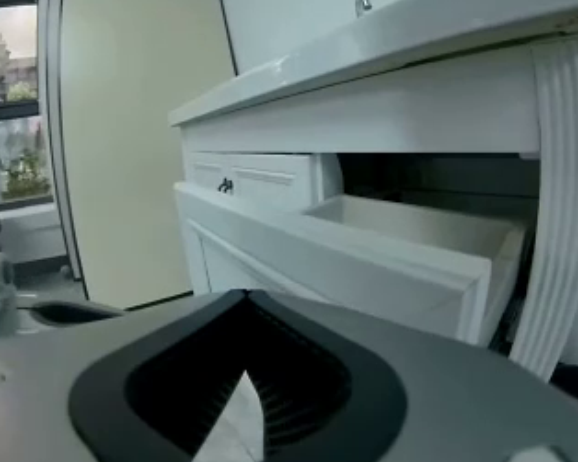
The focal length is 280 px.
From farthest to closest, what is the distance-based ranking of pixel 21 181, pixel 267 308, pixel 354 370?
pixel 21 181
pixel 267 308
pixel 354 370

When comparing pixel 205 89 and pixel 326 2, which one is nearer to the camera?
pixel 326 2

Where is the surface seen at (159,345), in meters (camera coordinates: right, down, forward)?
(-0.036, 0.034, 0.076)

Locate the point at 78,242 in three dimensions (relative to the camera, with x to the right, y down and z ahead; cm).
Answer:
(-89.2, 9.0, 101.9)

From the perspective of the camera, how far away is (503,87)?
0.189m

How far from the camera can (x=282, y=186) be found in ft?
1.613

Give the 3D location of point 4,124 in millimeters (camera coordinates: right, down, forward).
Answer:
(-1968, -619, 1253)

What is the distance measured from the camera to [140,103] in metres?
1.079

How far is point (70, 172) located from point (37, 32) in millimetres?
1104

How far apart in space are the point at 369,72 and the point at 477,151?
14.0 centimetres

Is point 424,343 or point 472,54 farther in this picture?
point 472,54

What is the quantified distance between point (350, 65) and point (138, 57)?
1.286m

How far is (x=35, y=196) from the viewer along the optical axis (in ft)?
4.841

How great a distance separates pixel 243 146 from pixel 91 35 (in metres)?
1.152

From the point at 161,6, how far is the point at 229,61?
1.611 ft

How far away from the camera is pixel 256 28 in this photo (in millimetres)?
1073

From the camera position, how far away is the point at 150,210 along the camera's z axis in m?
1.170

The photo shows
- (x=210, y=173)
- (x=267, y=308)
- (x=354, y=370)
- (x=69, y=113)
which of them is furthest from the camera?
(x=69, y=113)

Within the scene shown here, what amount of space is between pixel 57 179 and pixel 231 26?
1.246 metres

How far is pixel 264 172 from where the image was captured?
1.713 feet

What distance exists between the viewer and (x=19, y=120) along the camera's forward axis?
4.281 feet

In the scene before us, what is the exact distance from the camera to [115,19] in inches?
37.02

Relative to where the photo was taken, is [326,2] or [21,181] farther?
[21,181]
